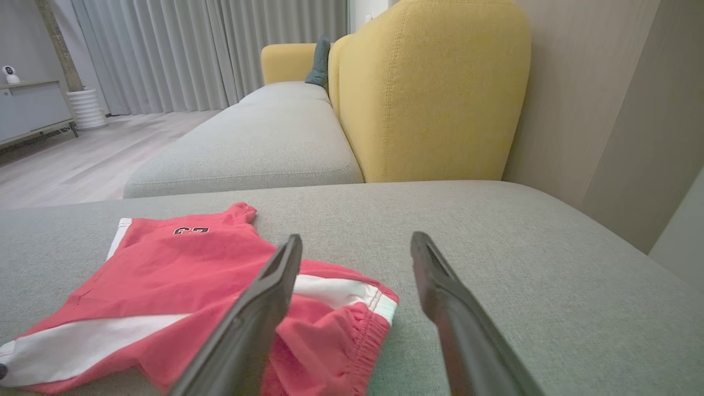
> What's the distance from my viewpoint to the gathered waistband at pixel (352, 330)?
161 millimetres, roughly.
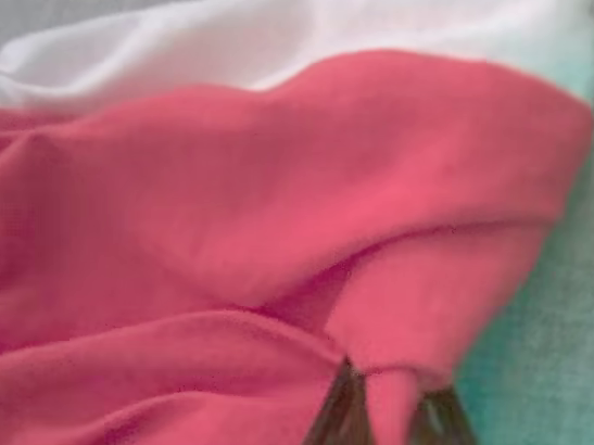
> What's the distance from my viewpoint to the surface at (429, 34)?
113 millimetres, roughly.
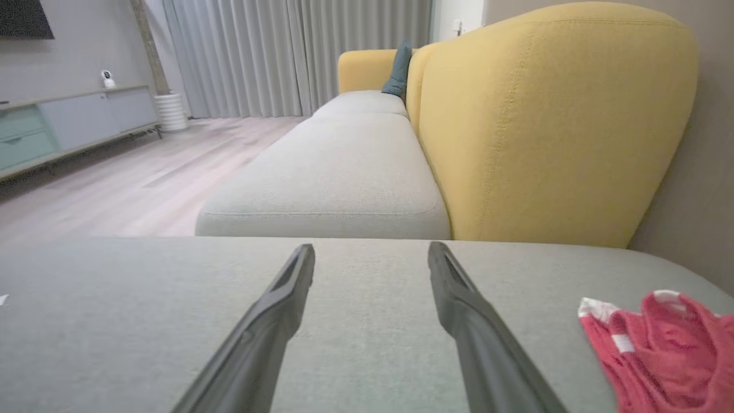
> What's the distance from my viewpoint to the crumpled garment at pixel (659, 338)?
213 millimetres, roughly.
